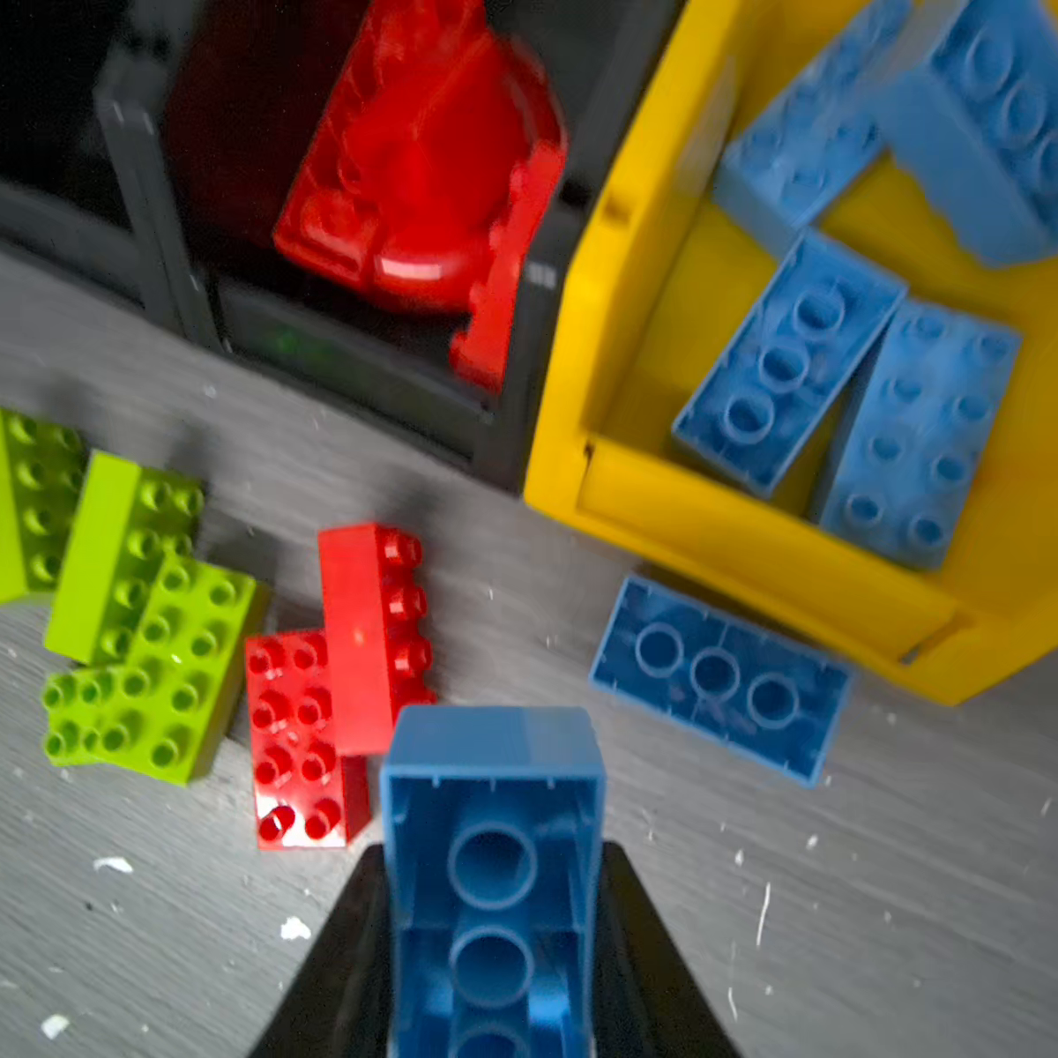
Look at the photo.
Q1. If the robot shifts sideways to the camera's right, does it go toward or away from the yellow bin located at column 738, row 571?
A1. Toward

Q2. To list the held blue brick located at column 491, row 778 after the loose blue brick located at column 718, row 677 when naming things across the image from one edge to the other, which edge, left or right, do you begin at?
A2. Right

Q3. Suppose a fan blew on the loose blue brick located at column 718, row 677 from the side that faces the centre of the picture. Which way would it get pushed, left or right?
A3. Right

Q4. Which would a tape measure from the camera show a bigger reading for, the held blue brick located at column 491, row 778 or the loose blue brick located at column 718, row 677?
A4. The loose blue brick

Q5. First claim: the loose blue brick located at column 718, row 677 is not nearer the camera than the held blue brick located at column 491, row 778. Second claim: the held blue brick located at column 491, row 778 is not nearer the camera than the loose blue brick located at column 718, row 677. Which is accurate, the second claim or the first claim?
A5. The first claim

